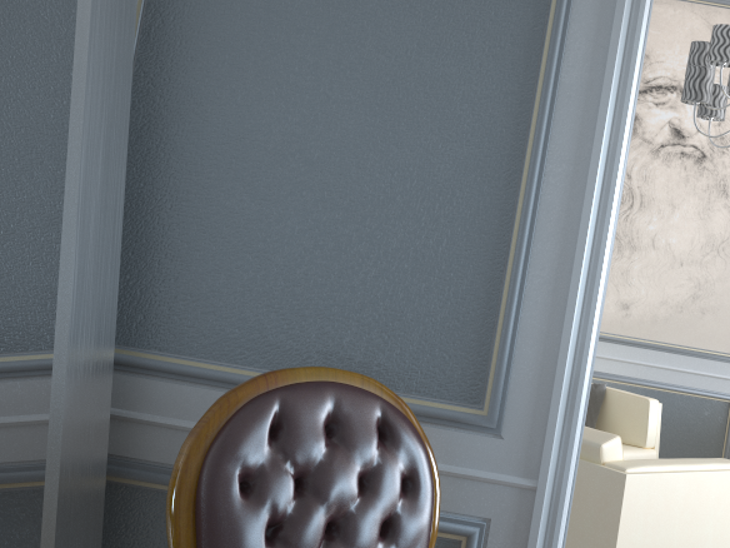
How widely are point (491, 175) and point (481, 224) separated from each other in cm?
9

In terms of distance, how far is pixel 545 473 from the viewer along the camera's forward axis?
2012mm

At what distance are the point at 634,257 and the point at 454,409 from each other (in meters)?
3.76

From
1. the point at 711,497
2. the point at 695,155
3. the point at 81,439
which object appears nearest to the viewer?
the point at 81,439

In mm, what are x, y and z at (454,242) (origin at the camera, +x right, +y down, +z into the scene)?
(164, -59, 2030)

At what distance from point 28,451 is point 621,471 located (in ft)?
6.01

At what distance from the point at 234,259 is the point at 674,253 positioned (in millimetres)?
3939

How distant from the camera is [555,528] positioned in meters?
2.03

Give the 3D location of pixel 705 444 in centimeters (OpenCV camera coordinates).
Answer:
(173, 87, 556)

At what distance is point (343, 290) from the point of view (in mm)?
2048

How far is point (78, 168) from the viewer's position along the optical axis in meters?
1.77

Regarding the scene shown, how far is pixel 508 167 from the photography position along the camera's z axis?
2.02 metres

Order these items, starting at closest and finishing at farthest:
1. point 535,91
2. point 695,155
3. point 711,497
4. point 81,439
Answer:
1. point 81,439
2. point 535,91
3. point 711,497
4. point 695,155

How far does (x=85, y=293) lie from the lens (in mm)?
1833

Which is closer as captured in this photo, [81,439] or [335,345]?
[81,439]

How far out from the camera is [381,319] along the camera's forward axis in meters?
2.04

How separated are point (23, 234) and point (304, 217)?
59 cm

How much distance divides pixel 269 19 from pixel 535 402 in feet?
2.82

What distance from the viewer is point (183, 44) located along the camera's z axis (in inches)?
81.5

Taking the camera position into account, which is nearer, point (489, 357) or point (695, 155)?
point (489, 357)

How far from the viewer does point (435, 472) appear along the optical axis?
196 cm

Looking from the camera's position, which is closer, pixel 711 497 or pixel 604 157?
pixel 604 157

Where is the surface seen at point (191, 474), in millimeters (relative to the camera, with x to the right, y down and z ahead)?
(-253, 294, 1690)
